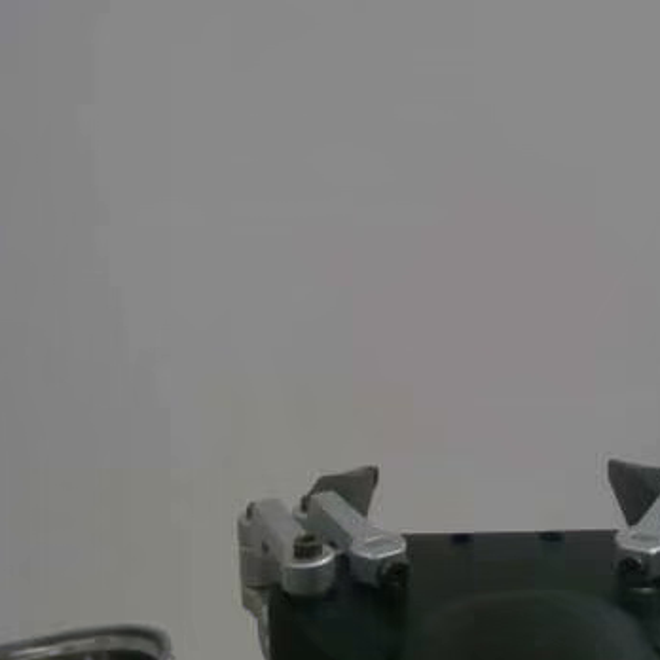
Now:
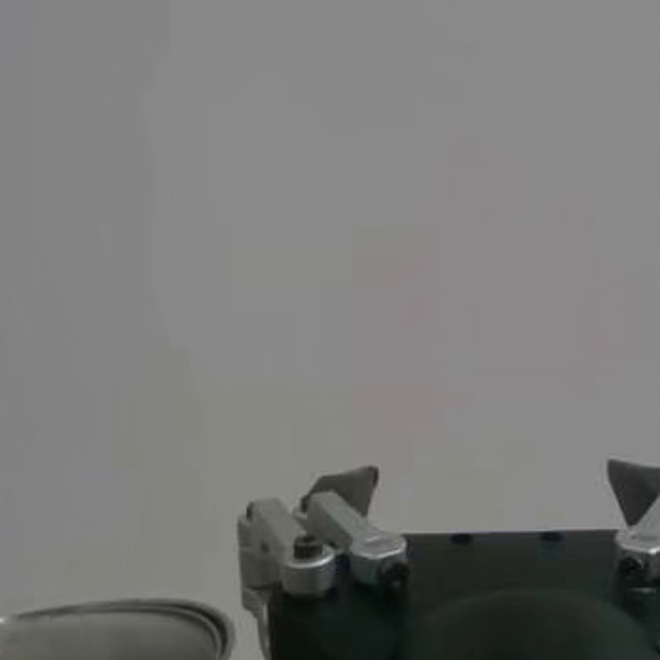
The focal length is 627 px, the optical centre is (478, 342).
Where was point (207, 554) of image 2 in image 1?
[159, 585]
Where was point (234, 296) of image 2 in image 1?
[175, 324]
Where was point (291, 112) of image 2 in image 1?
[224, 142]
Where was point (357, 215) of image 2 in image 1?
[295, 238]
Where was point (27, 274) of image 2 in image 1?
out of view
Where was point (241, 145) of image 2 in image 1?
[177, 175]
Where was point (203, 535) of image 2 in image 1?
[154, 566]
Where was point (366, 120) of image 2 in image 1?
[300, 146]
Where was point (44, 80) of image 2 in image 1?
out of view
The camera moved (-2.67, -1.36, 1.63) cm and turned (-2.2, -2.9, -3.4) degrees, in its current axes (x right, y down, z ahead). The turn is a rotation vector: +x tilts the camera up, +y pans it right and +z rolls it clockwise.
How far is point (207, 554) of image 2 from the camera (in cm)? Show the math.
In image 1: (159, 585)
Lens distortion: small
Corrected for the turn = (159, 585) rotated by (2.2, 2.9, 3.4) degrees = (189, 535)
Shift in y = 535 - 554 = -19 px
Pixels from centre = 535 - 342 = 193 px
Depth = (focal length * move down - pixels from centre * move ahead) / shift = (627 * (-1.36) - 193 * 1.63) / (-19) = (-852.72 - 314.59) / (-19) = -1167.31 / (-19) = 61.4 cm
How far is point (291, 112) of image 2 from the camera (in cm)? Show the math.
In image 1: (224, 142)
Lens distortion: small
Corrected for the turn = (224, 142) rotated by (2.2, 2.9, 3.4) degrees = (270, 105)
Shift in x = 270 - 291 = -21 px
Pixels from centre = 270 - 478 = -208 px
Depth = (focal length * move right - pixels from centre * move ahead) / shift = (627 * (-2.67) - (-208) * 1.63) / (-21) = (-1674.09 - (-339.04)) / (-21) = -1335.05 / (-21) = 63.6 cm
